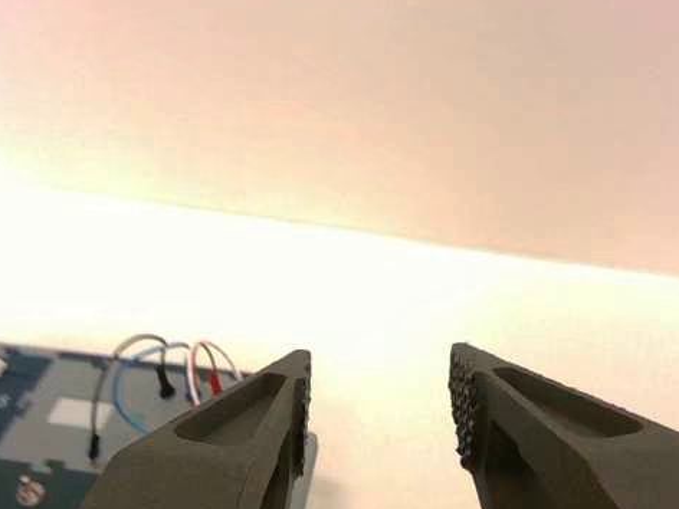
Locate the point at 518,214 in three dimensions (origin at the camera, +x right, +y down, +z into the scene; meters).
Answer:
(0.213, -0.047, 0.724)

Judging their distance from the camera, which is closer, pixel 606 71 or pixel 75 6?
pixel 606 71

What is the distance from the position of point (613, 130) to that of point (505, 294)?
20.7cm

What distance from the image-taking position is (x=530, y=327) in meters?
0.656

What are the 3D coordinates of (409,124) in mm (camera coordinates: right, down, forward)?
(79, -146, 687)

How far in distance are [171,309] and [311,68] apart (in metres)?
0.313

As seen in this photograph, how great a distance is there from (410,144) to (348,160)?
0.260 ft

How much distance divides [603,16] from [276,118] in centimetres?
36.1

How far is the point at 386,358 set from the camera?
2.062 feet

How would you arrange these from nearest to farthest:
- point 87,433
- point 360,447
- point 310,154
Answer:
point 87,433
point 360,447
point 310,154

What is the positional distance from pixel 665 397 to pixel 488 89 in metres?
0.351

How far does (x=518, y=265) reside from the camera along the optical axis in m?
0.730

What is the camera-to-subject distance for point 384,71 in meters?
0.656

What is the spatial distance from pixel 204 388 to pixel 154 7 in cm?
43.6

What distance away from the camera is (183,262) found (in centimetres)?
76.1

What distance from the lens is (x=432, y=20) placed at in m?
0.611

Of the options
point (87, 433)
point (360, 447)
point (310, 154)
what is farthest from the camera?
point (310, 154)

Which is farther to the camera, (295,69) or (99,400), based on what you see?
(295,69)

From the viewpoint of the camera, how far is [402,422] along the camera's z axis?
1.870ft

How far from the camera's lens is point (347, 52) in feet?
2.143

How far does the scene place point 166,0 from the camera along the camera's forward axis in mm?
671

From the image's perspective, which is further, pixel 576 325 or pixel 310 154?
pixel 310 154

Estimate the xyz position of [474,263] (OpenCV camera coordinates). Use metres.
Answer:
(0.163, 0.012, 0.737)
